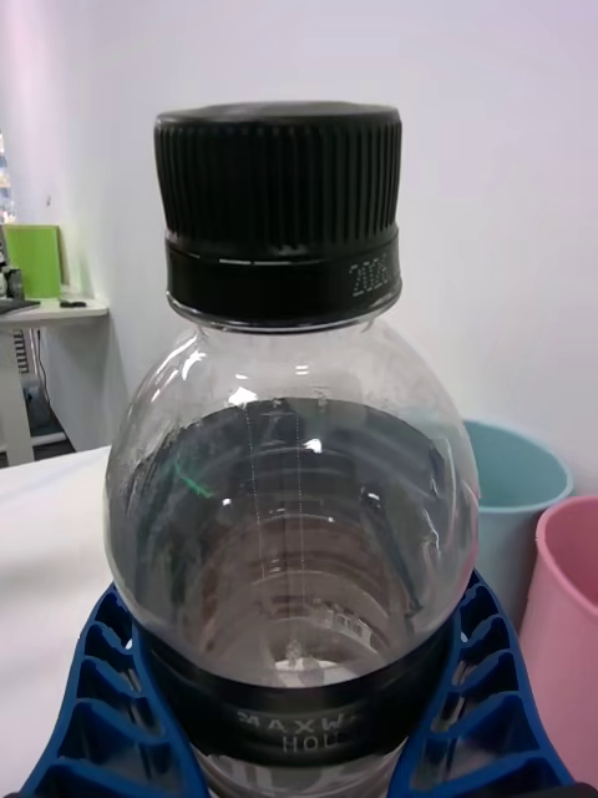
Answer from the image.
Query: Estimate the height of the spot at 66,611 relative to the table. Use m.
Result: It's 0.000 m up.
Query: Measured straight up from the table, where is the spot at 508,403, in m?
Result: It's 0.244 m up.
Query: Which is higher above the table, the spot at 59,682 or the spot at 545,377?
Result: It's the spot at 545,377.
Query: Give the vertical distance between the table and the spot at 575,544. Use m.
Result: Its height is 0.192 m.
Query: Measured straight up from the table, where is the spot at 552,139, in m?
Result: Its height is 0.459 m.
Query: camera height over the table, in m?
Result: The camera is at 0.388 m.
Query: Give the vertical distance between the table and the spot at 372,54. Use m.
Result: Its height is 0.558 m.
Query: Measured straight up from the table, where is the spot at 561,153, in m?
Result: It's 0.448 m up.
